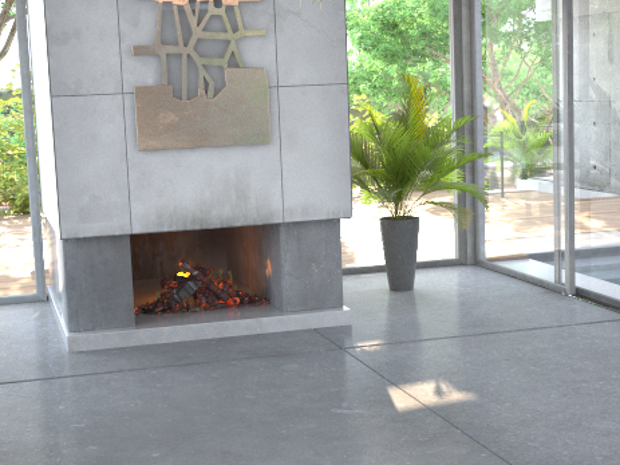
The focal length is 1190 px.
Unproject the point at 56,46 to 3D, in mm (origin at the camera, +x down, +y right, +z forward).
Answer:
(-1212, -1649, 7734)

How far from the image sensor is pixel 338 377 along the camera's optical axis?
7.02 metres

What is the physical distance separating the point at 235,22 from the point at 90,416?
2976 mm

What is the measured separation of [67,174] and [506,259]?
4.19 meters

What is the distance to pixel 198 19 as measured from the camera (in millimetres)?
7942

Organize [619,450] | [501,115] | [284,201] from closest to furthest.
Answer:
[619,450] → [284,201] → [501,115]

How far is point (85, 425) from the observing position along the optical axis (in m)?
6.22

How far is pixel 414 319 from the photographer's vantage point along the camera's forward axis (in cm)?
860

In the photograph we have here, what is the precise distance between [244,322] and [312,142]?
1340 millimetres

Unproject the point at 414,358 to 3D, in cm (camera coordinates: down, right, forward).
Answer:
(79, 65, 742)

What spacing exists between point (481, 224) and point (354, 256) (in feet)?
3.93

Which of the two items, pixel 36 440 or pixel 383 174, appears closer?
pixel 36 440

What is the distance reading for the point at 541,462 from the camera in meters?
5.34

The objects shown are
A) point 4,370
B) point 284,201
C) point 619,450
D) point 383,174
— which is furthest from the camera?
point 383,174

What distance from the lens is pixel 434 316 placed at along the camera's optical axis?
8673 millimetres

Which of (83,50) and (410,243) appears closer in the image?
(83,50)

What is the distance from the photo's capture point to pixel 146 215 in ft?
26.3

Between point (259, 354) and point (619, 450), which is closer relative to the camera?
point (619, 450)

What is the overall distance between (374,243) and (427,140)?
1.32 metres

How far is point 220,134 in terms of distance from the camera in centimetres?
806

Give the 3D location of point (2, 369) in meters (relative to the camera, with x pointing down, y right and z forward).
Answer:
(0.87, -1.97, 7.57)

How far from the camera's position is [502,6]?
1007cm

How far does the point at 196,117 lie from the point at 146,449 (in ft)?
9.48
